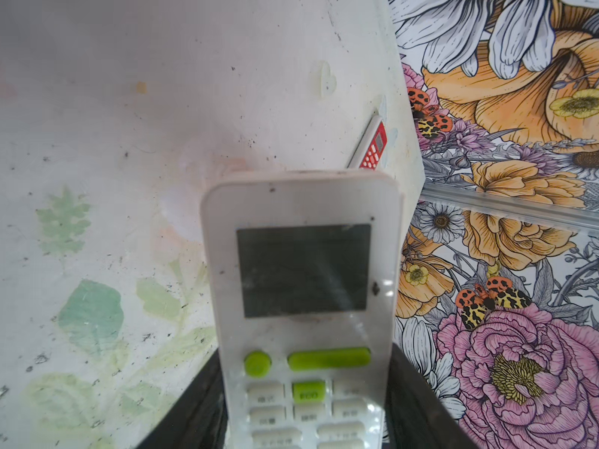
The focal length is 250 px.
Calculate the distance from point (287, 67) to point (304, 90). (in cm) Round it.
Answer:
My estimate is 3 centimeters.
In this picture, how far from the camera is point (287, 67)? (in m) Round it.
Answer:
Its depth is about 0.23 meters.
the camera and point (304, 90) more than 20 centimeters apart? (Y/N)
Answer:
Y.
